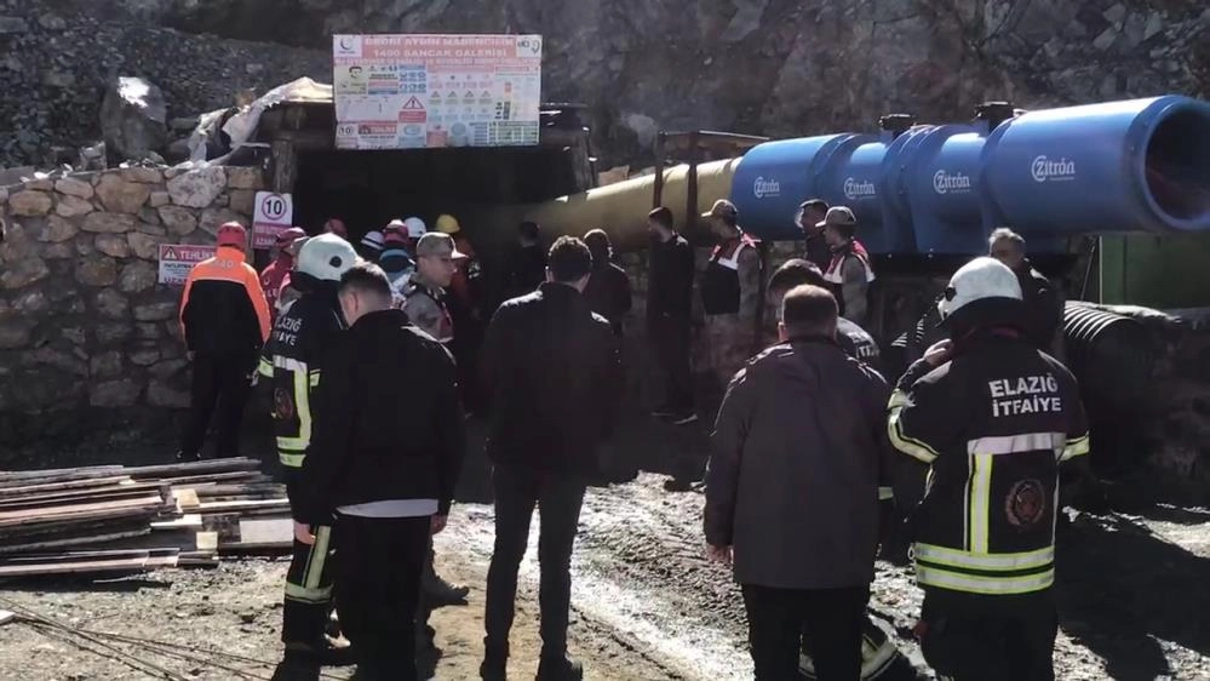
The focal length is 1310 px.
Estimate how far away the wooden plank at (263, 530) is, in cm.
690.6
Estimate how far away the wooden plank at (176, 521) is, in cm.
673.0
